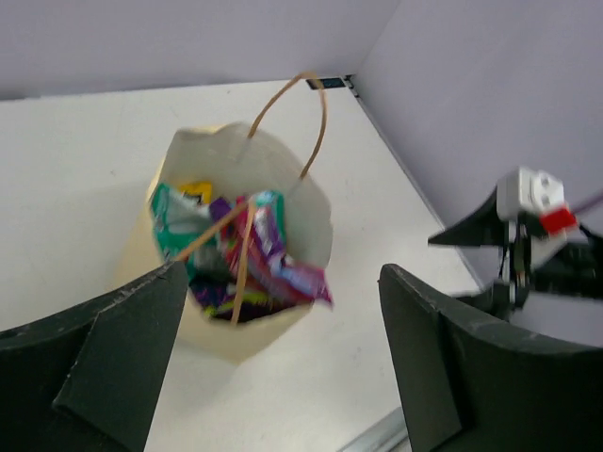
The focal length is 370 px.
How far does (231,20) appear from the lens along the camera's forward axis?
668 mm

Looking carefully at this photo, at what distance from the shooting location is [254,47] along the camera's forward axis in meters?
0.746

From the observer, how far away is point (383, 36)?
877 millimetres

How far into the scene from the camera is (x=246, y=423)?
19.65 inches

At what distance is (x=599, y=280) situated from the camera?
33.1 cm

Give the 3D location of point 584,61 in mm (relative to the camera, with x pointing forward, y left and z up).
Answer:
(581, -461, 267)

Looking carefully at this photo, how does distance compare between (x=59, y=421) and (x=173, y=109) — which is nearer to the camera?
(x=59, y=421)

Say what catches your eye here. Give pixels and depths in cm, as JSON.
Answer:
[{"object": "snacks", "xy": [250, 250], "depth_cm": 33.7}, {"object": "purple-and-white packet", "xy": [268, 235], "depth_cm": 34.5}, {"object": "green-teal packet", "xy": [172, 218], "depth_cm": 44.2}, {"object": "yellow packet", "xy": [196, 191], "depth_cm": 46.9}]

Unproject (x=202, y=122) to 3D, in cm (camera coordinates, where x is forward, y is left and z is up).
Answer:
(71.4, 17.8, 20.7)

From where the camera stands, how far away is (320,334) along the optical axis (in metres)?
0.598

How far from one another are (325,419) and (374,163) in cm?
53.8

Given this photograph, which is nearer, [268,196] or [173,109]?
[268,196]

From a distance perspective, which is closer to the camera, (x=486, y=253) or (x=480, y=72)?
(x=480, y=72)

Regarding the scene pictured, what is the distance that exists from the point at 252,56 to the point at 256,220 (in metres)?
0.550

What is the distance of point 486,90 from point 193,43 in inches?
22.30

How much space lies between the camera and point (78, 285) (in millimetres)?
505

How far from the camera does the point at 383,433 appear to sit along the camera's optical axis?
56.1 centimetres

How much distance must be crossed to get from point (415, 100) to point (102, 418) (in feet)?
2.960
